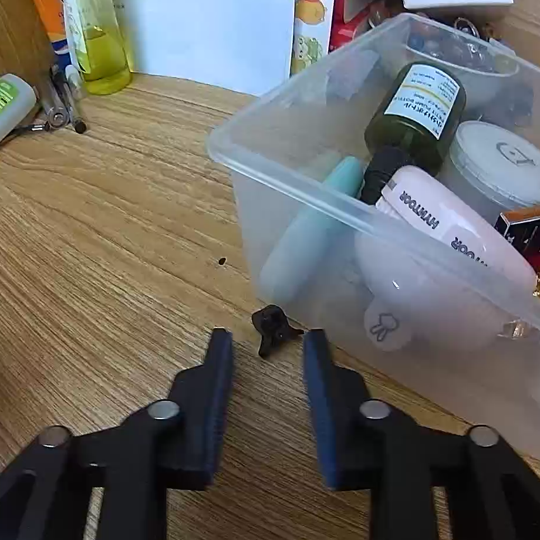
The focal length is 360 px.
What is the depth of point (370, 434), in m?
0.071
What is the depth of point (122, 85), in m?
0.244
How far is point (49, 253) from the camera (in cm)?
15.6
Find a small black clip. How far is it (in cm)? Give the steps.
Position in the image: (271, 321)
Endpoints: (259, 309), (281, 344)
Apparent size = √((281 - 259)² + (344 - 309)²) = 41 px
Actual size ≈ 1.5 cm
Distance from the camera = focal length × actual size / apparent size = 360 × 1.5 / 41 = 13.2 cm
